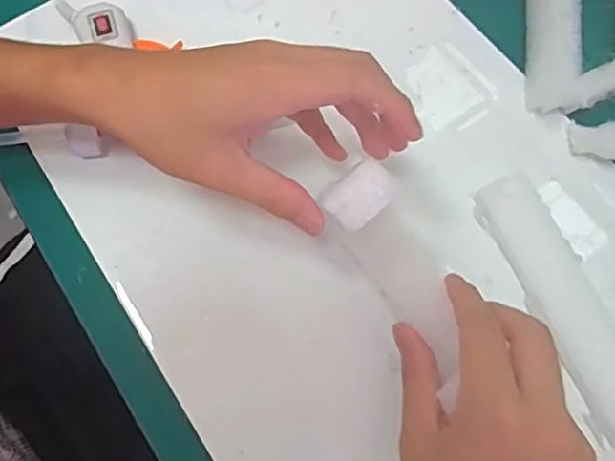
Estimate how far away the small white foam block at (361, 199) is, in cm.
26.3
